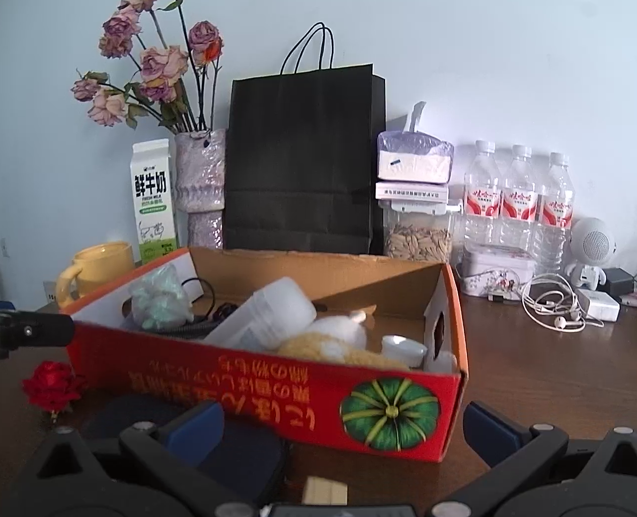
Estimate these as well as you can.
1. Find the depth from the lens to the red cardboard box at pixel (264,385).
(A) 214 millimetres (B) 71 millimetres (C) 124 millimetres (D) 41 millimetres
(A) 214 millimetres
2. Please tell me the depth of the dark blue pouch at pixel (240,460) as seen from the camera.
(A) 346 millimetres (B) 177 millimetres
(B) 177 millimetres
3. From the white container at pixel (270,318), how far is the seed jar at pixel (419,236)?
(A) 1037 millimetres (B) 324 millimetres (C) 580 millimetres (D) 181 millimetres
(B) 324 millimetres
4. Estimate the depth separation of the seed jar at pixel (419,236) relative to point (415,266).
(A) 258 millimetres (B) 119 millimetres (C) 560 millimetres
(B) 119 millimetres
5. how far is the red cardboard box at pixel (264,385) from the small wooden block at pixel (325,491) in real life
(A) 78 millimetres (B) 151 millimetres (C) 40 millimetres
(A) 78 millimetres
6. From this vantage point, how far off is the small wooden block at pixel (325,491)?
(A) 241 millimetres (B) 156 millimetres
(B) 156 millimetres
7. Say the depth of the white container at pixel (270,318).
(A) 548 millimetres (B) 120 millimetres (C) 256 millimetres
(C) 256 millimetres
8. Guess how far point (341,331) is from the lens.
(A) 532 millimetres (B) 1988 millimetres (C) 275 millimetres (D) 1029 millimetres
(C) 275 millimetres
